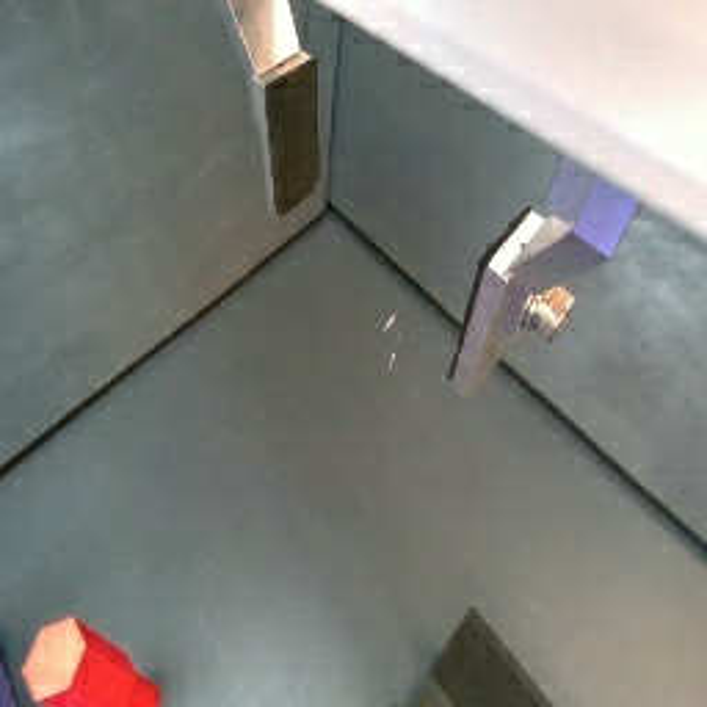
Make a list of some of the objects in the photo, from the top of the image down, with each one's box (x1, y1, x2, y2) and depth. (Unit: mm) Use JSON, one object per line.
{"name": "blue block", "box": [547, 157, 638, 257], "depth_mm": 90}
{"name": "red hexagonal block", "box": [22, 616, 160, 707], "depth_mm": 165}

